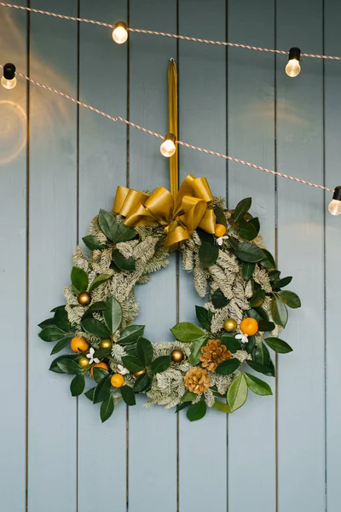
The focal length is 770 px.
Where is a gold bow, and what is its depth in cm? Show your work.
Location: (170, 209)
Opposite edges: (112, 207), (213, 212)
Size in pixels = sqrt((213 - 112)**2 + (212 - 207)**2) = 101 px
True size ~ 19.6 cm
Distance = focal length * true size / size in pixels = 770 * 19.6 / 101 = 149.4 cm
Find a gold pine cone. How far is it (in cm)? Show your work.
Location: (214, 354)
Opposite edges: (204, 367), (222, 345)
Size in pixels = sqrt((222 - 204)**2 + (367 - 345)**2) = 28 px
True size ~ 5.5 cm
Distance = focal length * true size / size in pixels = 770 * 5.5 / 28 = 151.2 cm
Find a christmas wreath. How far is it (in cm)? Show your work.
Location: (193, 346)
Opposite edges: (57, 372), (264, 249)
Size in pixels = sqrt((264 - 57)**2 + (372 - 249)**2) = 241 px
True size ~ 47.4 cm
Distance = focal length * true size / size in pixels = 770 * 47.4 / 241 = 151.4 cm
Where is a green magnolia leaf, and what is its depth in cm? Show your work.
Location: (237, 392)
Opposite edges: (232, 411), (241, 374)
Size in pixels = sqrt((241 - 232)**2 + (411 - 374)**2) = 38 px
True size ~ 7.6 cm
Distance = focal length * true size / size in pixels = 770 * 7.6 / 38 = 154.0 cm
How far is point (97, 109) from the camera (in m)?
1.621
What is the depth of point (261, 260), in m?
1.539
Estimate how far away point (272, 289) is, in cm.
155.3
